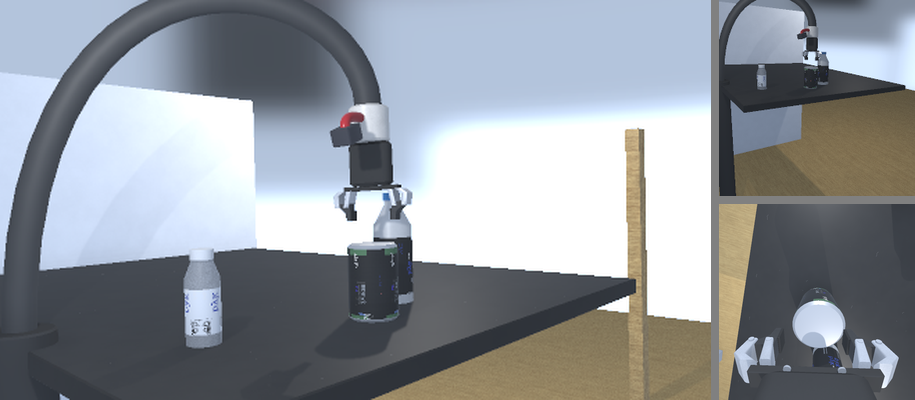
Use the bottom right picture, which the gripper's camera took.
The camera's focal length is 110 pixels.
The depth offset of the spot at pixel x=851, y=245 relative to the can @ x=818, y=319 is 7.6 cm.
A string stretched from the spot at pixel x=851, y=245 to the can @ x=818, y=319 would measure 16.7 cm.
By my estimate, the spot at pixel x=727, y=343 is 132.9 cm from the camera.
By my estimate, the spot at pixel x=774, y=223 is 21.4 cm from the camera.
Between the spot at pixel x=724, y=231 and the spot at pixel x=875, y=247, the one closer to the camera is the spot at pixel x=875, y=247.
Of the pair the spot at pixel x=898, y=255 and the spot at pixel x=829, y=304, the one farther out is the spot at pixel x=898, y=255.
